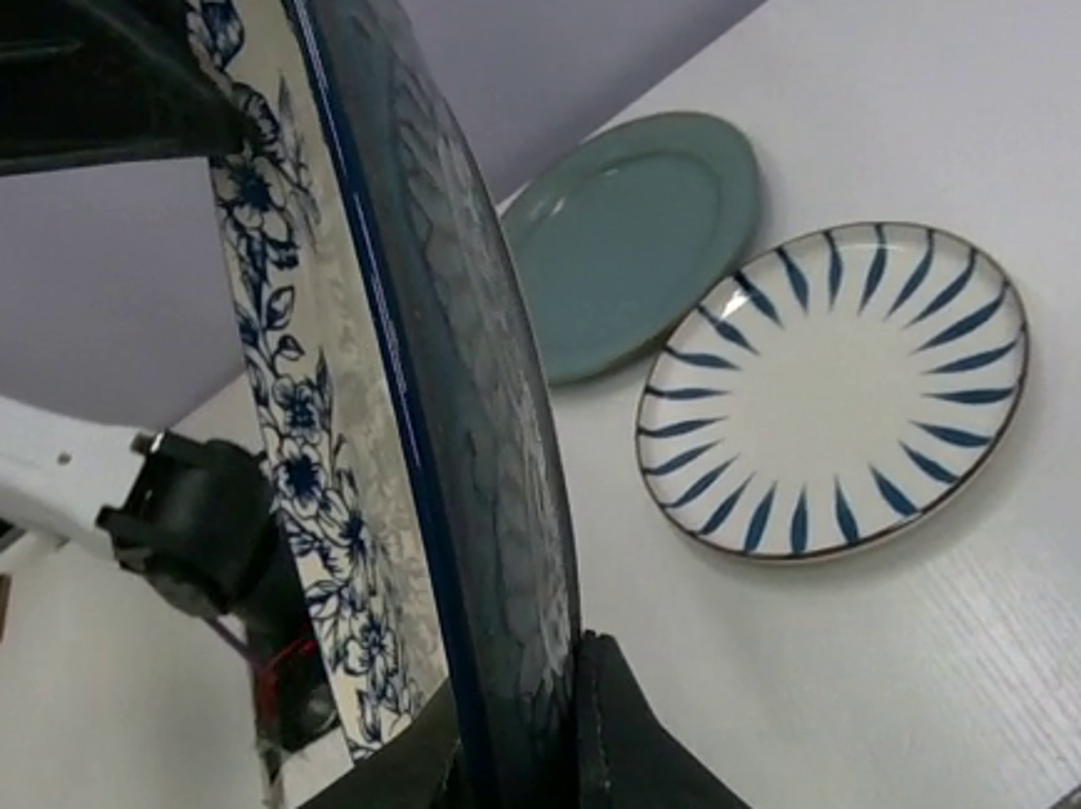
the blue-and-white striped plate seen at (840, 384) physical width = 20.0 cm.
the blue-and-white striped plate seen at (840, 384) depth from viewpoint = 49.3 cm.
